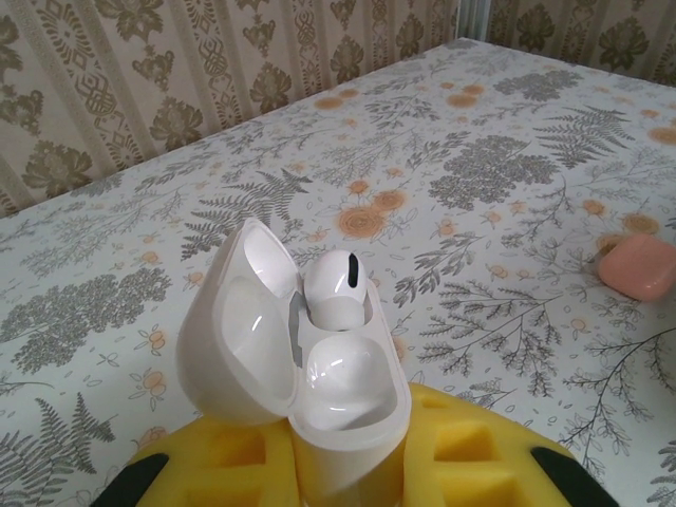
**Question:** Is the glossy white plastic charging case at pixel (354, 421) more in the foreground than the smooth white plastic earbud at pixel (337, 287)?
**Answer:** yes

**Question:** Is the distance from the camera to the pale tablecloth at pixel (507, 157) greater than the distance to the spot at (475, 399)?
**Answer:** yes

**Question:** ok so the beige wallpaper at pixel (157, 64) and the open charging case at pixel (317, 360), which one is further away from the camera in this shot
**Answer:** the beige wallpaper

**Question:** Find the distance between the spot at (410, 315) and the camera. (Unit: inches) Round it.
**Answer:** about 12 in

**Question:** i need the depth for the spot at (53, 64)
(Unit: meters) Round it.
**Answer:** about 0.40 m

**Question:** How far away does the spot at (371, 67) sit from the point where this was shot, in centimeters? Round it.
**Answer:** about 67 cm

